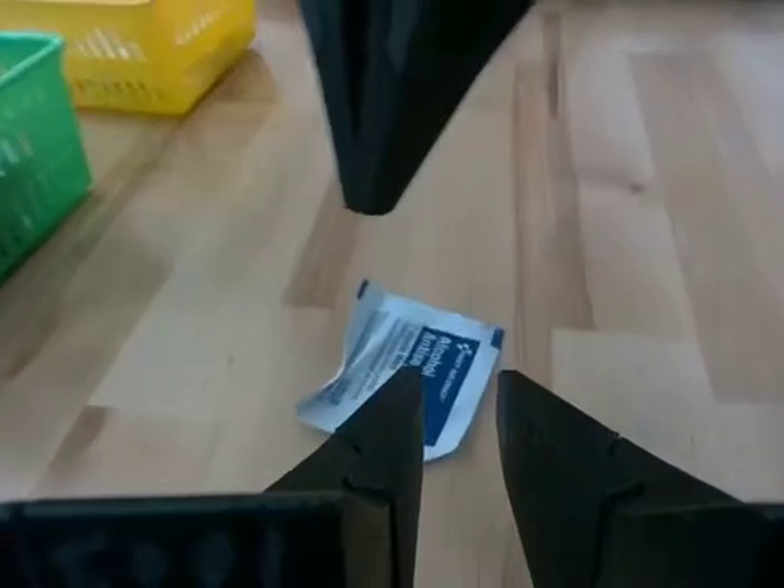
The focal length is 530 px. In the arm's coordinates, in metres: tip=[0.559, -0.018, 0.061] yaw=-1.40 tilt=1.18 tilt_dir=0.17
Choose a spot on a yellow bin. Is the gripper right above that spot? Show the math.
Yellow bin: at (151, 48)
Where the gripper would land: (457, 476)
Gap right in the image ~ -0.123 m
Gap up in the image ~ 0.173 m
Image right, in the arm's axes = (cos(yaw), sin(yaw)) = (cos(-1.40), sin(-1.40)) = (0.170, -0.985)
Image up, in the arm's axes = (-sin(yaw), cos(yaw)) = (0.985, 0.170)
Move = gap right * image right + gap up * image up = -0.123 * (0.170, -0.985) + 0.173 * (0.985, 0.170) = (0.149, 0.151) m
Target = tip + move = (0.559, -0.018) + (0.149, 0.151) = (0.708, 0.133) m
Distance to move = sqrt(0.149**2 + 0.151**2) = 0.212 m
Lined up (within 0.02 m)? 0.212 >= 0.02, so no
